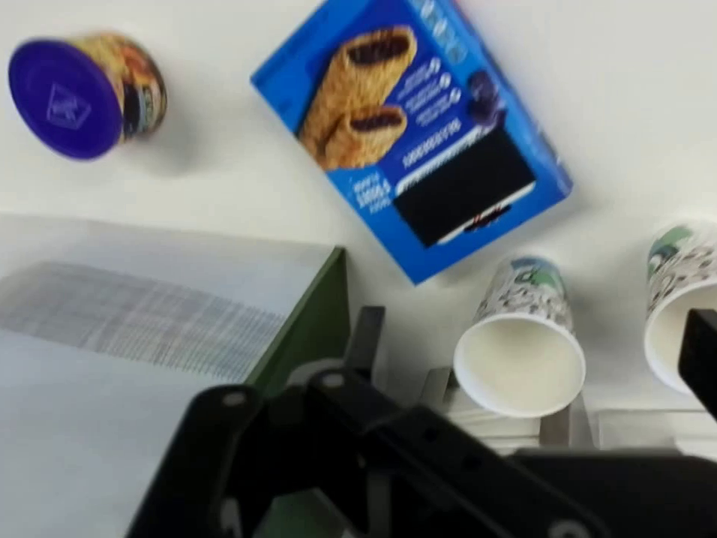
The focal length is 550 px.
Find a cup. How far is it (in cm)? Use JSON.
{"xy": [519, 355], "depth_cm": 41.3}
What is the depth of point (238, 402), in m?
0.106
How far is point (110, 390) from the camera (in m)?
0.361
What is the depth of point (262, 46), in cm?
41.8
